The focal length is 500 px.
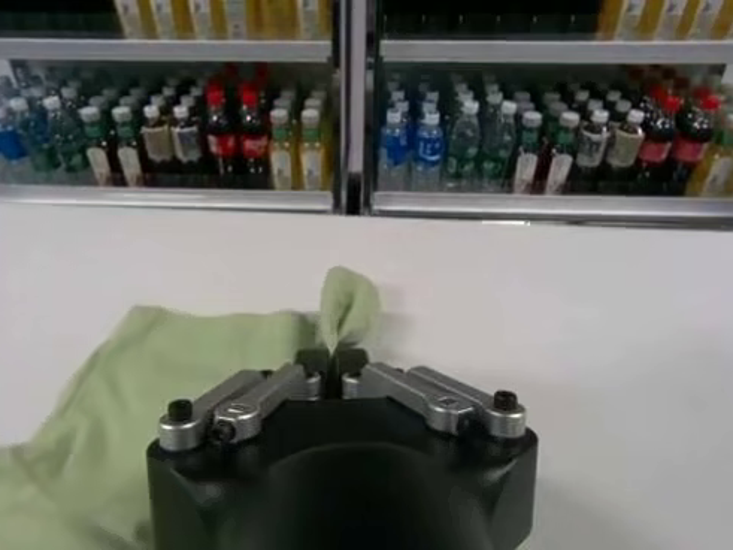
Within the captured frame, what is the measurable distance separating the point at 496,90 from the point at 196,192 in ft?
2.310

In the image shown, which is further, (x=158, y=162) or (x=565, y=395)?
(x=158, y=162)

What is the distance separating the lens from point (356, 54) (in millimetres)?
893

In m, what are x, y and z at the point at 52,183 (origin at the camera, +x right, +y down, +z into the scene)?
(-0.729, -0.213, 1.114)

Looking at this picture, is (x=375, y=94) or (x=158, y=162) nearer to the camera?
(x=375, y=94)

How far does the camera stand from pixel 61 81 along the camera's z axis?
1.147m

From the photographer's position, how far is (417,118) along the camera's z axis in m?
1.114

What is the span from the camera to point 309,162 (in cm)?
110.7

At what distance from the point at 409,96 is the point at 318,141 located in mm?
265

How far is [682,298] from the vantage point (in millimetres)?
262

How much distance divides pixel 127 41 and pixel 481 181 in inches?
30.94

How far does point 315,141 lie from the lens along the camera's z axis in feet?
3.559

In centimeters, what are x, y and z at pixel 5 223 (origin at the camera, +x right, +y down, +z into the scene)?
(-22.8, -3.2, 30.0)

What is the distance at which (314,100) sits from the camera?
1.105 m

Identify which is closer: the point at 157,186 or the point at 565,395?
the point at 565,395

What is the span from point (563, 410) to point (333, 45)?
0.858 metres

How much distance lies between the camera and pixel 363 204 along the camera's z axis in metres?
1.044

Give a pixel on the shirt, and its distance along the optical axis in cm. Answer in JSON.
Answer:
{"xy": [147, 389], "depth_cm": 21.0}
